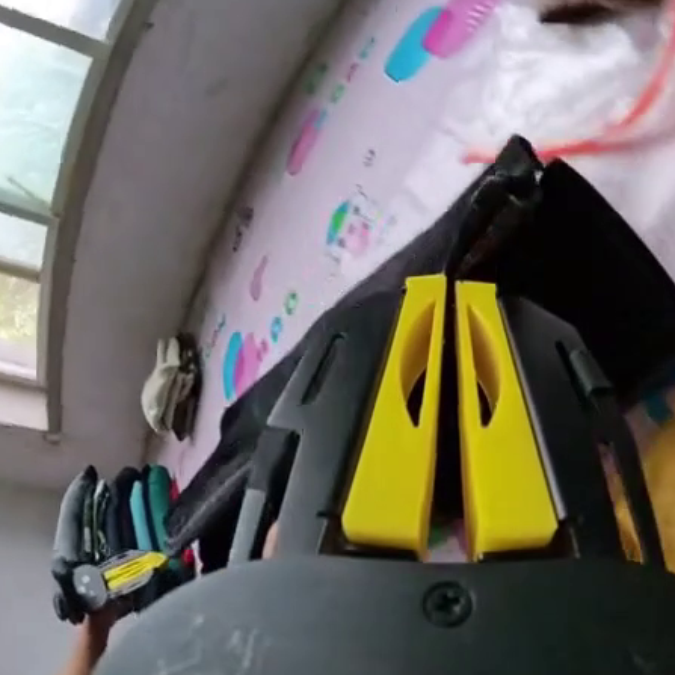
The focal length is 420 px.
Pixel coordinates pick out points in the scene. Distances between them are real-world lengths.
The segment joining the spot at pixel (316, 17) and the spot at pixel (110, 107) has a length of 65.5 cm.
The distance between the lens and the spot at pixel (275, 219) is 99.8 cm.
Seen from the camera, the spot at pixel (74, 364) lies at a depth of 166.0 cm.
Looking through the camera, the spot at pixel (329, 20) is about 103.2 cm away.
